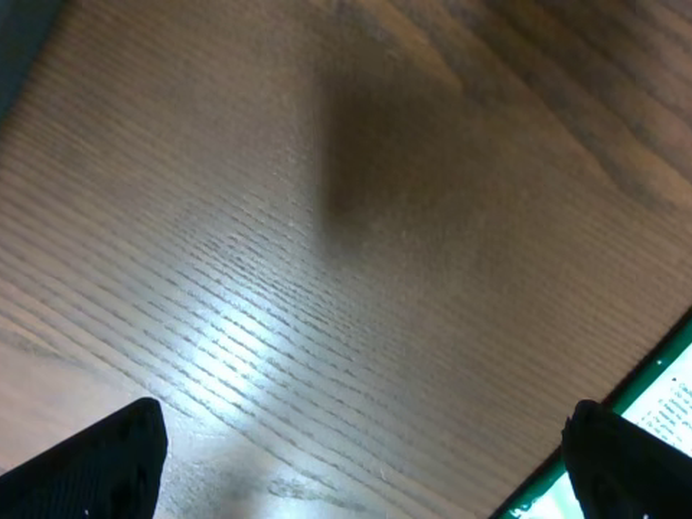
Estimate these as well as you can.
For this image, determine the depth of pixel (x=74, y=463). Measure in cm. -> 6.9 cm
For this image, determine the depth of pixel (x=130, y=232). Measure in cm. -> 20.2 cm
For this image, determine the depth of pixel (x=339, y=105). Measure in cm. -> 19.2 cm
For this image, determine the depth of pixel (x=671, y=26). Measure in cm. -> 18.5 cm
